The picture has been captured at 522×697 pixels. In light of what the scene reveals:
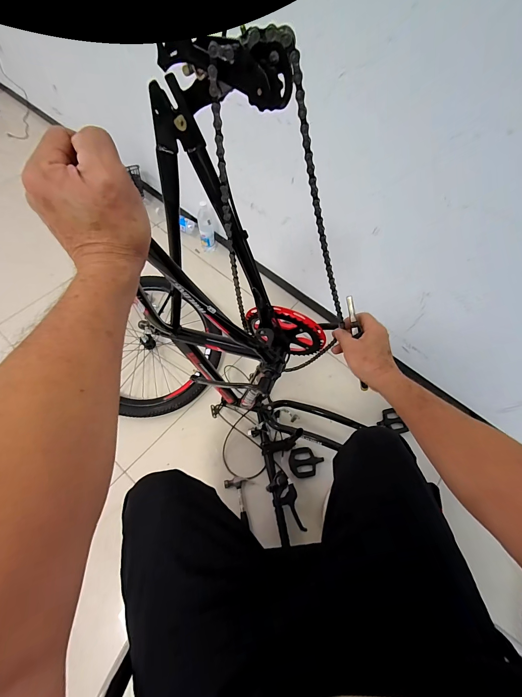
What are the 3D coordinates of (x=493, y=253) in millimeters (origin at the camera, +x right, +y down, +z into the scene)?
(521, -214, 660)

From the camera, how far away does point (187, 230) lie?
1.412m

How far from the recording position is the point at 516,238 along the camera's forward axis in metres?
0.603

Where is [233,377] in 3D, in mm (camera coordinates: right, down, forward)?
(-105, 107, 1106)

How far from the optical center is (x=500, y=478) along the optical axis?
293 millimetres

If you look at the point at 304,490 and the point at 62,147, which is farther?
the point at 304,490

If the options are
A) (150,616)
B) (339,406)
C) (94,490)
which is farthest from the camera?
(339,406)

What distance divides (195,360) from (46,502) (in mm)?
600

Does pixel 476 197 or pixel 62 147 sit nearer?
pixel 62 147

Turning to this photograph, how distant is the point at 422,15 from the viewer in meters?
0.515

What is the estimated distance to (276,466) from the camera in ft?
3.121

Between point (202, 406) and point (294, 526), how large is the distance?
47.1 cm

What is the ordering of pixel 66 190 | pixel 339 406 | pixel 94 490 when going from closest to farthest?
pixel 94 490
pixel 66 190
pixel 339 406

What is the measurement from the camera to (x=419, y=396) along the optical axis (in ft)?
1.280

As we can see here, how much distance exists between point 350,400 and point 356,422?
0.072 metres

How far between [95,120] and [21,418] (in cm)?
230.3

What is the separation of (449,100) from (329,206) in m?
0.341

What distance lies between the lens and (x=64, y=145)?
220 mm

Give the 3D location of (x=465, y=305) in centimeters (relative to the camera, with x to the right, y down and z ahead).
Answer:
(56.8, -11.9, 81.6)

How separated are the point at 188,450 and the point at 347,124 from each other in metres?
1.030

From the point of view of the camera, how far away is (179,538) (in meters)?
0.430

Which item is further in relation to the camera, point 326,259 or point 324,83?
point 324,83

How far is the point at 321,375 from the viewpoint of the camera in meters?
1.061
